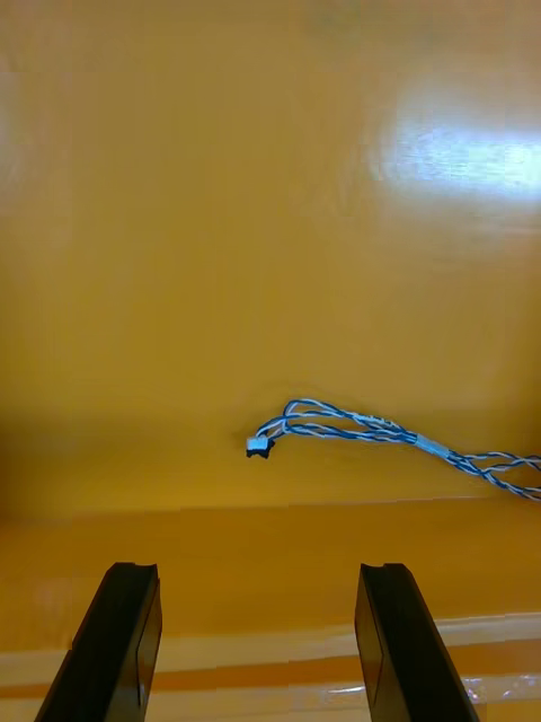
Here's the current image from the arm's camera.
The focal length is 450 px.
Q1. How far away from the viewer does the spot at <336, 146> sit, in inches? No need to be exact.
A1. approx. 7 inches

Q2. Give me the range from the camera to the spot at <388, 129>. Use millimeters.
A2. approx. 170 millimeters

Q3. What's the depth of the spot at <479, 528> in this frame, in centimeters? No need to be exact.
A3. approx. 21 centimeters

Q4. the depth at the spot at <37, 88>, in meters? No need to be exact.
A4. approx. 0.15 meters

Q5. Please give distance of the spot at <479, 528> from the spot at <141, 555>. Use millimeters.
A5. approx. 158 millimeters

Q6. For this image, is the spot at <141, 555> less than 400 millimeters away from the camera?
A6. yes

